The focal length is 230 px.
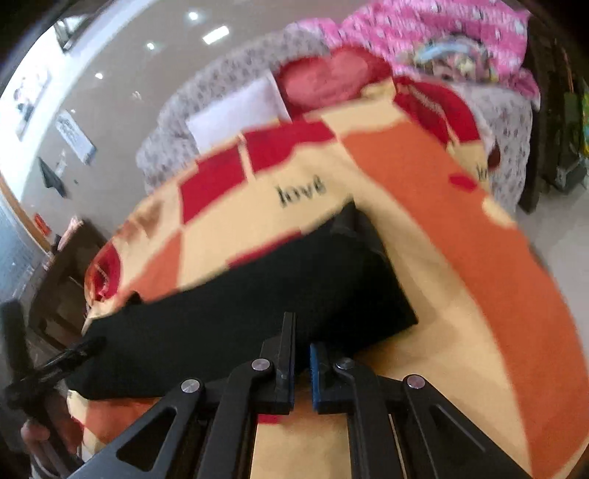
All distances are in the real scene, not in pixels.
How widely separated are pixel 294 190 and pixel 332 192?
48 millimetres

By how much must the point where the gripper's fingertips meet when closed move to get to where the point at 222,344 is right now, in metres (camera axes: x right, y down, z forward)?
(-0.056, 0.026, 0.029)

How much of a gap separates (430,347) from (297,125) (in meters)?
0.31

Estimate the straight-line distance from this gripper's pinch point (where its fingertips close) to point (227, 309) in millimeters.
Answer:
73

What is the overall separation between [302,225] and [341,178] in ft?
0.19

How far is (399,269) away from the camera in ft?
0.42

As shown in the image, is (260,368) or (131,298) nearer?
(260,368)

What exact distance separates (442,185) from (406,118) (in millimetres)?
129

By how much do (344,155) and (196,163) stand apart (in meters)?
0.44

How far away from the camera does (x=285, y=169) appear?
25.6 centimetres

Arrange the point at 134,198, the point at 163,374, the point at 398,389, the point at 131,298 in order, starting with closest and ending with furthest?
the point at 398,389, the point at 163,374, the point at 131,298, the point at 134,198

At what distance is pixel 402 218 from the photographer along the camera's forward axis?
0.14 meters

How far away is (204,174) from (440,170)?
13.11 inches

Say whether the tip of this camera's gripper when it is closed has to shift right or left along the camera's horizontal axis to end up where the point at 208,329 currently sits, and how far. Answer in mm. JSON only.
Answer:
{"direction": "left", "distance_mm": 74}

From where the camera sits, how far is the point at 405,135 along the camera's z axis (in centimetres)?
21.2

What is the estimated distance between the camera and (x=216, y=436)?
0.143ft

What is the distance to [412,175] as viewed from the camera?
7.07 inches

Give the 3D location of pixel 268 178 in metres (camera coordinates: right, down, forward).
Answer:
(-0.033, -0.102, 0.263)

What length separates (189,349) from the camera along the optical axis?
0.552ft

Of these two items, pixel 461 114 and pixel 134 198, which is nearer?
pixel 461 114

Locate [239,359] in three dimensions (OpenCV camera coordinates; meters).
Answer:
(-0.039, 0.069, 0.146)

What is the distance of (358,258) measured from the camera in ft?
0.43

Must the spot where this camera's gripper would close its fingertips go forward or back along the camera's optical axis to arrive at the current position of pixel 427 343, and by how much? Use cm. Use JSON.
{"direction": "back", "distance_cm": 2.9}

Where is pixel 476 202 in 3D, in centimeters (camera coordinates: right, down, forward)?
(14.9, -4.9, 13.8)

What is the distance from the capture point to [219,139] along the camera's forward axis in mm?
728

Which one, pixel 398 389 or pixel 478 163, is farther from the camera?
pixel 478 163

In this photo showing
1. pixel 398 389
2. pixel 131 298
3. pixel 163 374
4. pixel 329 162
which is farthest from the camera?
pixel 131 298
